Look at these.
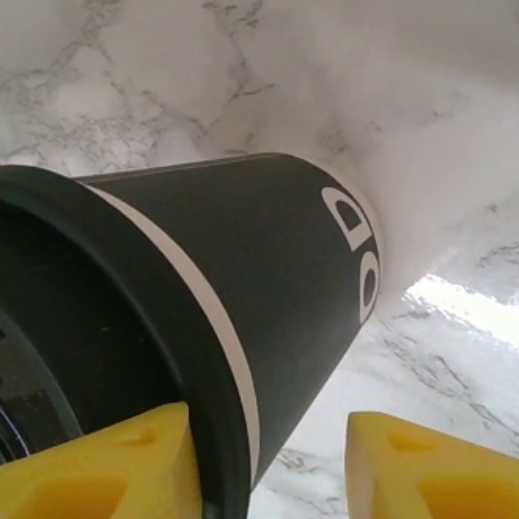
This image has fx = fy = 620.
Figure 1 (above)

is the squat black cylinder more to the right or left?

left

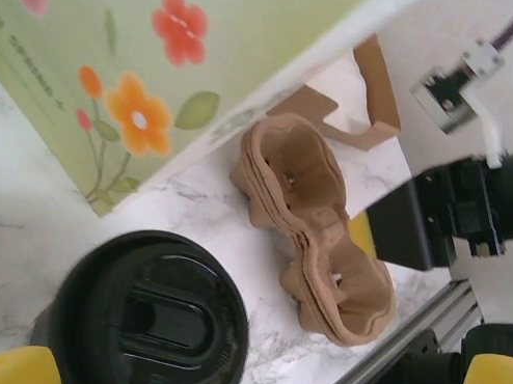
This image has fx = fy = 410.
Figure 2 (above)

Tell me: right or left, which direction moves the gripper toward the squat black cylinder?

left

